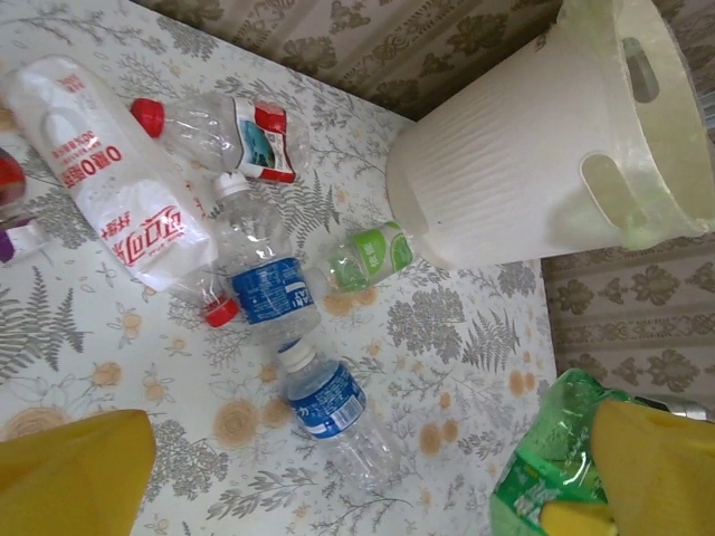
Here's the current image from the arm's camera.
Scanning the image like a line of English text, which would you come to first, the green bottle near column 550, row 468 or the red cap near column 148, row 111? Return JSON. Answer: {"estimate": "the red cap"}
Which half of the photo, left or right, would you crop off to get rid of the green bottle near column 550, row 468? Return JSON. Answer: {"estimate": "right"}
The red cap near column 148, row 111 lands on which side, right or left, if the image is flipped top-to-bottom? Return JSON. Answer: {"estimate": "left"}
